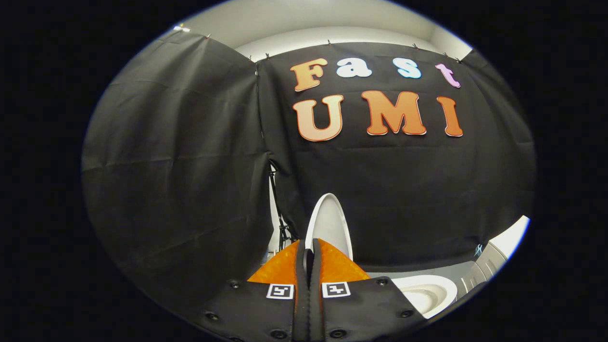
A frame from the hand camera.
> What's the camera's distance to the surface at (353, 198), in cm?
89.7
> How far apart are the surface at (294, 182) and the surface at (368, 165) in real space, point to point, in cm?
52.4
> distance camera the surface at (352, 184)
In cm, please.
88.9
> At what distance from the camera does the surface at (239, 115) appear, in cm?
92.0
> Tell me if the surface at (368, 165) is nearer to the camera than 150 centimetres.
Yes.
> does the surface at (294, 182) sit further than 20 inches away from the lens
Yes.
